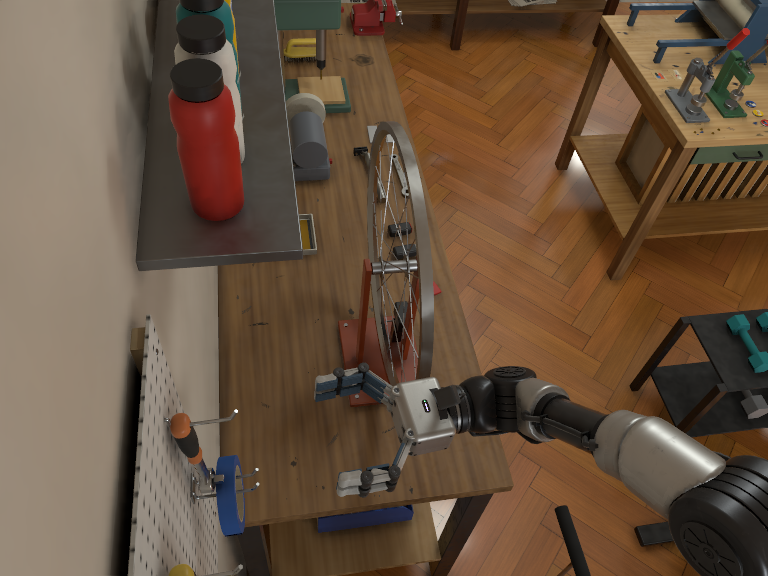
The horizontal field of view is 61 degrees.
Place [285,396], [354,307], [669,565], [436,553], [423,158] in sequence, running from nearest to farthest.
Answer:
[285,396]
[354,307]
[436,553]
[669,565]
[423,158]

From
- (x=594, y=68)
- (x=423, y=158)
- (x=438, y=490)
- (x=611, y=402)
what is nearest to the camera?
(x=438, y=490)

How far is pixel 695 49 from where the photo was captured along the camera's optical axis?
283.4 centimetres

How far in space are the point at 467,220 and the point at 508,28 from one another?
190.5 centimetres

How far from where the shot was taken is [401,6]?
4.068 m

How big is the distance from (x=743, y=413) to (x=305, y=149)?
6.446 ft

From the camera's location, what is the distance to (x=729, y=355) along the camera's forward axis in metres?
2.276

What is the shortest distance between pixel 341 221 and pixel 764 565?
1611mm

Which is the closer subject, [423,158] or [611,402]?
[611,402]

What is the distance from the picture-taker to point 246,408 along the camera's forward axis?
63.51 inches

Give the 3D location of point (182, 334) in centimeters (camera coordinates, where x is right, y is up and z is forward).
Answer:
(-34.2, -7.9, 110.8)

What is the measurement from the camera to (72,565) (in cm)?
48.0

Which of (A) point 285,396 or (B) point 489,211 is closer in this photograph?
(A) point 285,396

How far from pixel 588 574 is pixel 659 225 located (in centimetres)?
209.1

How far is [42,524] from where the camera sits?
1.409 ft

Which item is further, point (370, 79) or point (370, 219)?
point (370, 79)

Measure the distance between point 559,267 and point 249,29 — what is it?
232.7 centimetres

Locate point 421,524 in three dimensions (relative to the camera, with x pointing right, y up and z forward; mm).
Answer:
(120, -757, 2089)

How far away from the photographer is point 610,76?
4.199m

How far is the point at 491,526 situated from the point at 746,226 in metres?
1.895

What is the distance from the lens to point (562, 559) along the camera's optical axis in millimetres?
2291

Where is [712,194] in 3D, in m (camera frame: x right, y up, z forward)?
(1.585, 0.451, 3.147)

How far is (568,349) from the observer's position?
284.9cm
